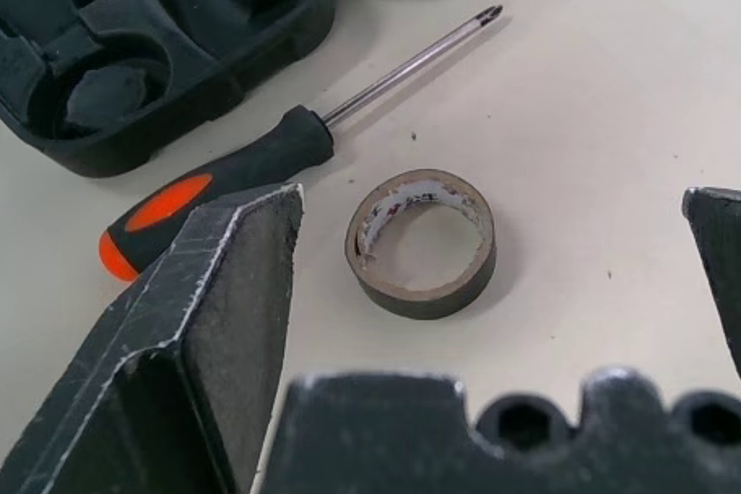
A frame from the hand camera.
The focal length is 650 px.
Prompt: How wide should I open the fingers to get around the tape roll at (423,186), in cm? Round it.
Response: I'd say 5 cm.

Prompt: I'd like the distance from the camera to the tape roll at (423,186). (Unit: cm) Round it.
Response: The camera is 23 cm from the tape roll at (423,186).

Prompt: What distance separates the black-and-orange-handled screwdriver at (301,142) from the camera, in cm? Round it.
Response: 24 cm.

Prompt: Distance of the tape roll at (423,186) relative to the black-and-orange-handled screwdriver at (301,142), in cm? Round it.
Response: It comes to 5 cm.

